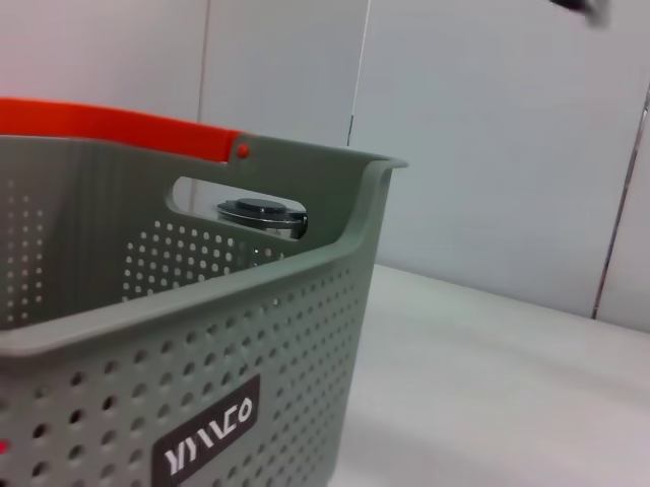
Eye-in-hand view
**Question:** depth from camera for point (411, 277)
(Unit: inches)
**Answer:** ~34.7 inches.

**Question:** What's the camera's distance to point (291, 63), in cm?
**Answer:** ~74.2 centimeters.

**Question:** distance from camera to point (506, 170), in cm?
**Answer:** ~85.5 centimeters.

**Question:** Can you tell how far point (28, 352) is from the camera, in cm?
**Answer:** ~12.8 centimeters.

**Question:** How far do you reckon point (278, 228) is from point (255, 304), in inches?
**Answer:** ~13.4 inches.

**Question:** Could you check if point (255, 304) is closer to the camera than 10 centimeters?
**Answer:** Nope.

